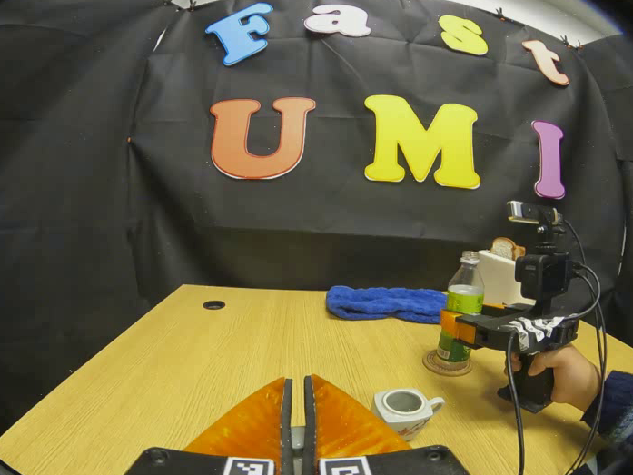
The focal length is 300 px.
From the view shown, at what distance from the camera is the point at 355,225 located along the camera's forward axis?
2.516ft

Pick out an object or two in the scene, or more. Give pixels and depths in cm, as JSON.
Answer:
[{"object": "coaster", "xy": [446, 369], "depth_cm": 38.7}, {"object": "wooden table", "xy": [169, 374], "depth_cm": 33.4}, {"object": "small white teapot", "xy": [405, 409], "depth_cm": 25.2}]

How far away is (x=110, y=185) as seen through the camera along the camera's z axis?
0.683 metres

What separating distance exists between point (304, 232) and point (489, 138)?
0.655 m

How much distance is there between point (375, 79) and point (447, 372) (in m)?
0.870

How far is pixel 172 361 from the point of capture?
0.370 metres

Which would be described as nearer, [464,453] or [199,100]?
[464,453]

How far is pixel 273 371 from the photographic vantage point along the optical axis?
0.385m

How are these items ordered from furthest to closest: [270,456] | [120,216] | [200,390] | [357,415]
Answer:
[120,216], [200,390], [357,415], [270,456]

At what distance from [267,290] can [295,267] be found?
10.8 cm

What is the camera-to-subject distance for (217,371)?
0.365 metres

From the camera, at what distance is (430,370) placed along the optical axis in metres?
0.396

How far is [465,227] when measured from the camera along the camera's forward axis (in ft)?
2.455

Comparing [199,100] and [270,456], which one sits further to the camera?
[199,100]

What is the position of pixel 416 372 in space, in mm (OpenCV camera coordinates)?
(162, 236, 392)

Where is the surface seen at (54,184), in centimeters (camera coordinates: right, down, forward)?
(-66.4, -17.7, 50.7)

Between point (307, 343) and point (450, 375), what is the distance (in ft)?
0.843

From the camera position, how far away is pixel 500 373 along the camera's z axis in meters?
0.362
